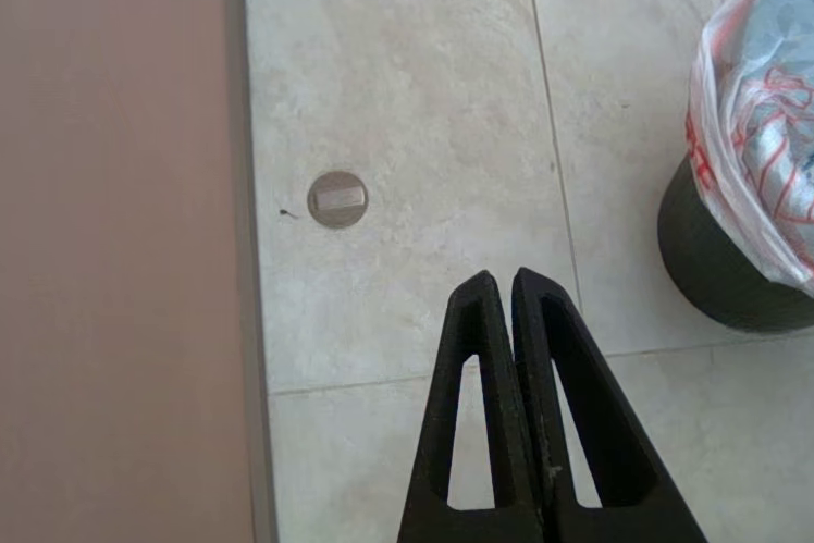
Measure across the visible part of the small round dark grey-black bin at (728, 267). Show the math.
Physical size: about 15.6 cm
Opposite edges: (662, 205), (793, 329)
Apparent size = sqrt((793 - 662)^2 + (329 - 205)^2) = 180 px
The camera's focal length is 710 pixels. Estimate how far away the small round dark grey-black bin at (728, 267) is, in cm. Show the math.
Distance from the camera = focal length * physical size / apparent size = 710 * 15.6 / 180 = 61.5 cm
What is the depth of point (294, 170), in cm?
71.0
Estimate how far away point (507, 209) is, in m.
0.70
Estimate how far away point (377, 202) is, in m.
0.70
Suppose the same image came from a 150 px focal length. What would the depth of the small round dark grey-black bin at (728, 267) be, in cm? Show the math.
Distance from the camera = focal length * physical size / apparent size = 150 * 15.6 / 180 = 13.0 cm
